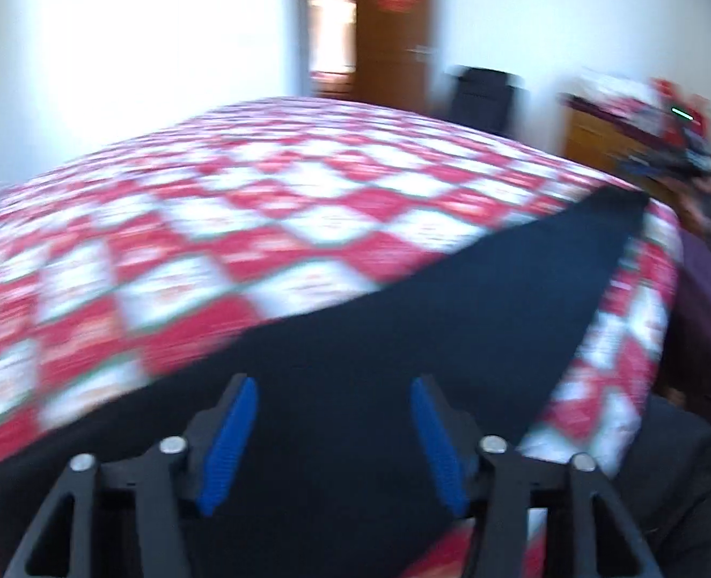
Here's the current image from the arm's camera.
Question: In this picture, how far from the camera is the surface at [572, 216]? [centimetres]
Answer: 40.1

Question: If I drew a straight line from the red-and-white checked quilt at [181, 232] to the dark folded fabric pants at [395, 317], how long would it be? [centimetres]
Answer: 27.9

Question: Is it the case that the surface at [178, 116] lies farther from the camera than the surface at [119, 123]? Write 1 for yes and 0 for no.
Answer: 1

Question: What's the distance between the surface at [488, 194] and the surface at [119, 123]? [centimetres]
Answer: 227.0

